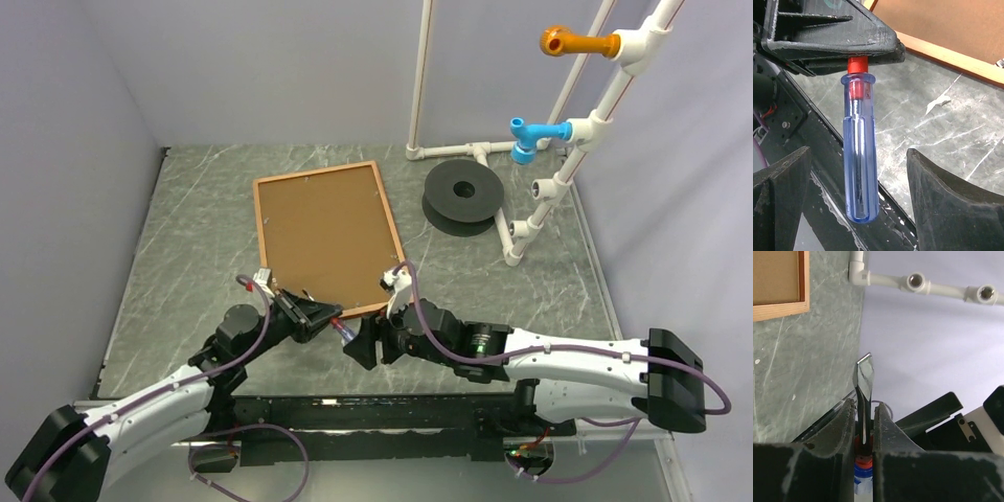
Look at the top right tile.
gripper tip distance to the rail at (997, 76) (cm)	16.8
